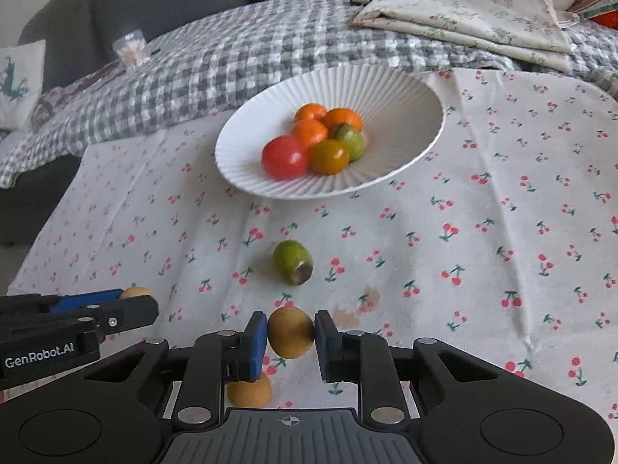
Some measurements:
The real width of the red tomato at <285, 158> is roughly 0.037 m.
The depth of the red tomato at <285, 158> is 0.250 m.
In camera coordinates, the yellow-brown round fruit at <290, 327> has a depth of 0.124 m.
